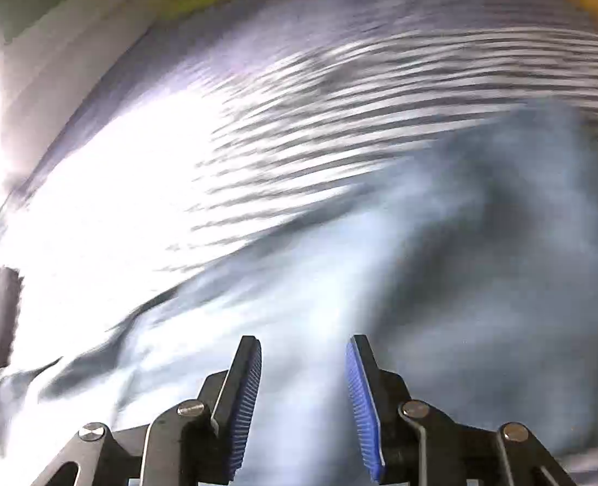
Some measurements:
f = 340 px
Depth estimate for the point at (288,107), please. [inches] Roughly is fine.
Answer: ~15 inches
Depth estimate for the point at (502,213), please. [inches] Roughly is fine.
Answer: ~9 inches
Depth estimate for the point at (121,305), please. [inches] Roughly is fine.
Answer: ~13 inches
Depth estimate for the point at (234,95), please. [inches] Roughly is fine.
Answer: ~18 inches
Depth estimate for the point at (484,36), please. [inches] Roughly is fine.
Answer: ~14 inches
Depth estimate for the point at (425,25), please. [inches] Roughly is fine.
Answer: ~16 inches
